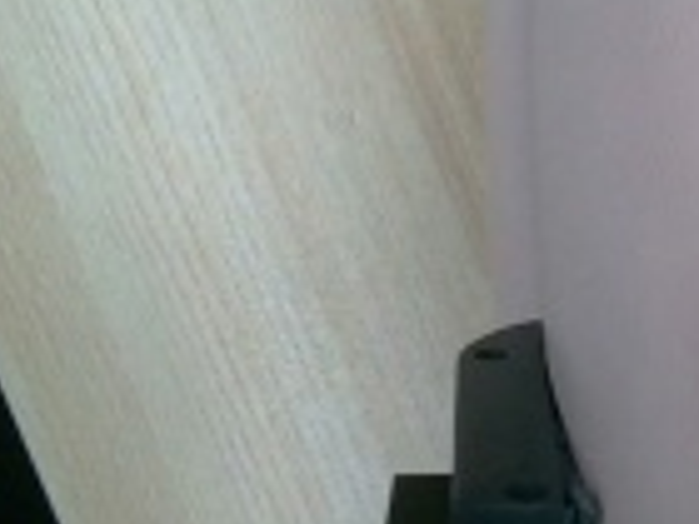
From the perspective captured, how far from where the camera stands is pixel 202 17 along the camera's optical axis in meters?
0.18

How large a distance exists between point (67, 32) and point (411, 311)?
2.90 inches

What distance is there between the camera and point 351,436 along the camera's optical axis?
0.585 ft

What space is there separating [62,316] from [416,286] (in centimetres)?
6.0

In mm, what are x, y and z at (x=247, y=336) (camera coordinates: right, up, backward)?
(-16, -13, -182)

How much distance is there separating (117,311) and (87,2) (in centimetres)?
5.1

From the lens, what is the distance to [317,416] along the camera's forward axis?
18.0 cm

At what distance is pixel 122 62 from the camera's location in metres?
0.19

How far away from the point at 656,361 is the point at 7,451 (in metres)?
0.22

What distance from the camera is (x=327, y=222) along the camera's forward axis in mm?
180

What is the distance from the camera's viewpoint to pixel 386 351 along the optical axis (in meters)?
0.18

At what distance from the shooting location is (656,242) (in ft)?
0.30

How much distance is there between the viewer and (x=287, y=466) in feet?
0.59

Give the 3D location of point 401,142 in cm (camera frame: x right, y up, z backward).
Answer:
(0.9, 1.9, -17.7)

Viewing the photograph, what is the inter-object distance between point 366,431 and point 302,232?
34 millimetres

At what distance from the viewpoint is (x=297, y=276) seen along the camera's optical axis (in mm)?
181

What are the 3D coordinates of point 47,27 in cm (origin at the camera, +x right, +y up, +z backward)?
(-4.9, 3.8, -19.1)
